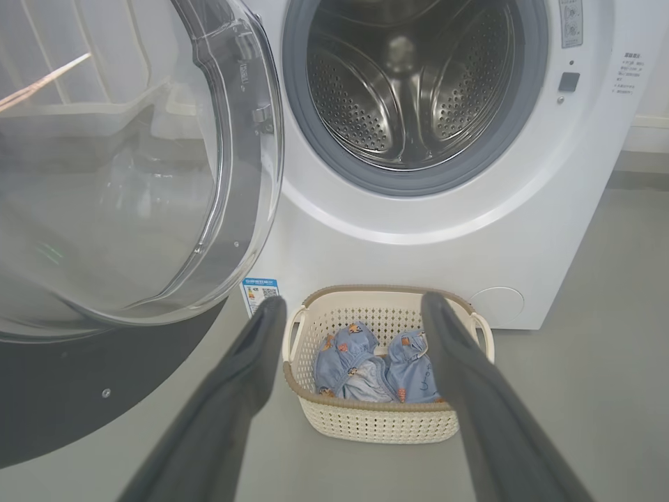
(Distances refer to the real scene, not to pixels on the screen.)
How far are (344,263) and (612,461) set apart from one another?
48.9 centimetres

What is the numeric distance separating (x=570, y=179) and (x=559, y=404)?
1.181ft

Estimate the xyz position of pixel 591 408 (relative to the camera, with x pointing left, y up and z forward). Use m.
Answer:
(-0.412, -0.255, 0.523)

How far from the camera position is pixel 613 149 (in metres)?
0.426

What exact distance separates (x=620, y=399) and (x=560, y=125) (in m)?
0.458

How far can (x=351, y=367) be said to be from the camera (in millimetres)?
535

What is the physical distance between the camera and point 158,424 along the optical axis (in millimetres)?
547

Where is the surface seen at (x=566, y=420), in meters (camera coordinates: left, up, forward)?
(-0.360, -0.265, 0.512)

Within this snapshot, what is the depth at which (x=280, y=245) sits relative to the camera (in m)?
0.571

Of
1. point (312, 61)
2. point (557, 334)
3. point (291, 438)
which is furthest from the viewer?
point (557, 334)

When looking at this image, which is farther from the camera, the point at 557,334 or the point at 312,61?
the point at 557,334

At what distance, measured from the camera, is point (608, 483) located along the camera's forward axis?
1.436ft

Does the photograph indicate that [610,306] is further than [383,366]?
Yes

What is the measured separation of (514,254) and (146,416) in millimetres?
636

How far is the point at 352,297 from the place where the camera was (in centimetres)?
60.4

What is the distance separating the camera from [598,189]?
459 mm

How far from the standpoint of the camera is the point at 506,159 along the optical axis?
18.50 inches
